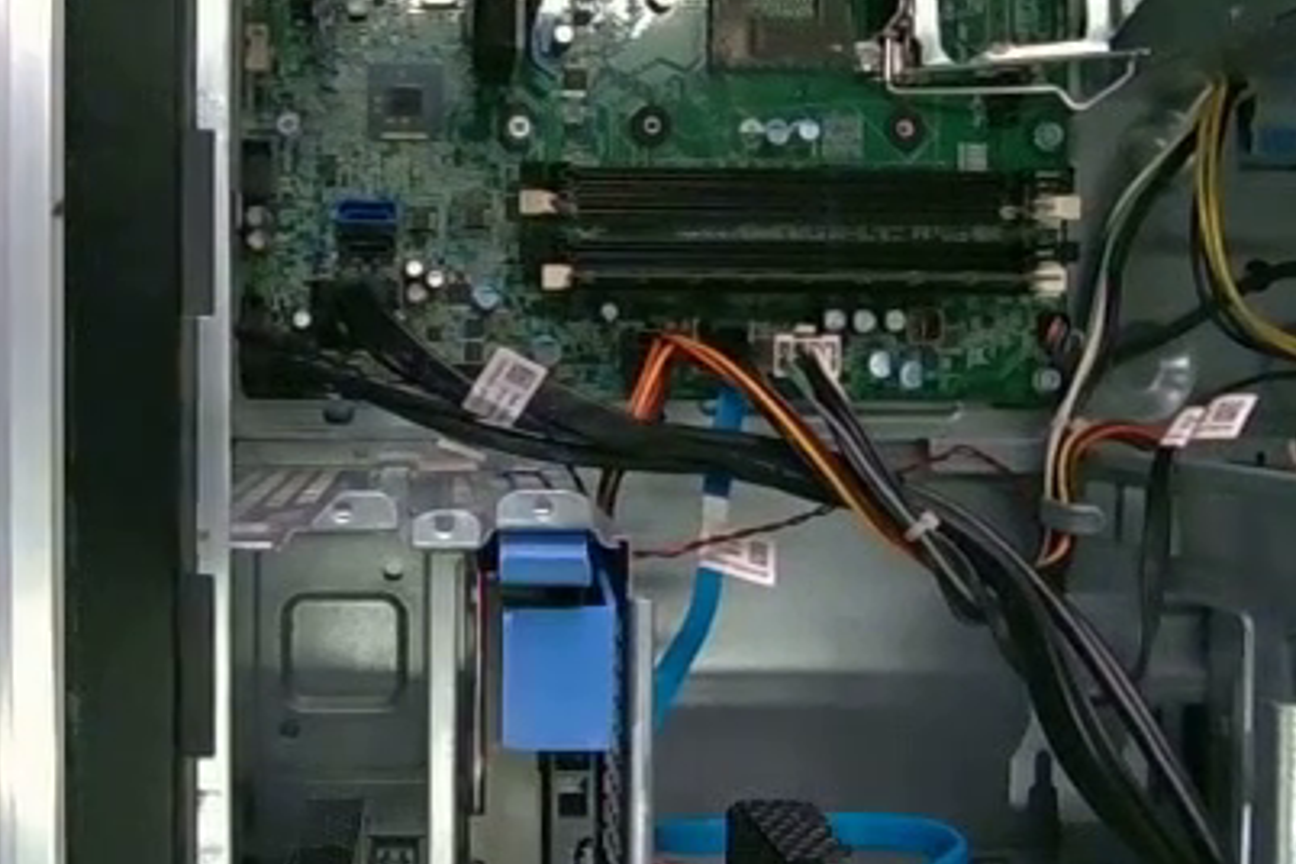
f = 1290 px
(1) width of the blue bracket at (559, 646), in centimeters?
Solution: 2.1 centimeters
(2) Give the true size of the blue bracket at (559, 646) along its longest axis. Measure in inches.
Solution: 1.6 inches
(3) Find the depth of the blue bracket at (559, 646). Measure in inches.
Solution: 9.2 inches
